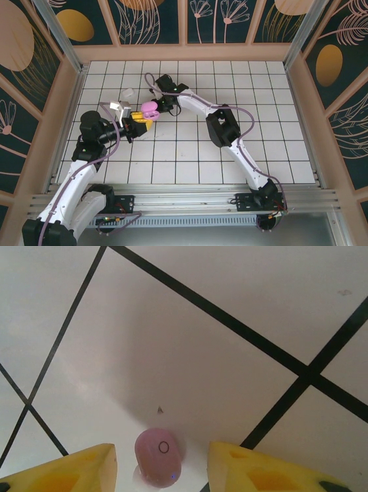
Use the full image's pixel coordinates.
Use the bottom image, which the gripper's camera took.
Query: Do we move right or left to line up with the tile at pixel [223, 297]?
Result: right
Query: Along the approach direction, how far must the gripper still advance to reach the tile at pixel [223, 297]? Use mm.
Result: 24
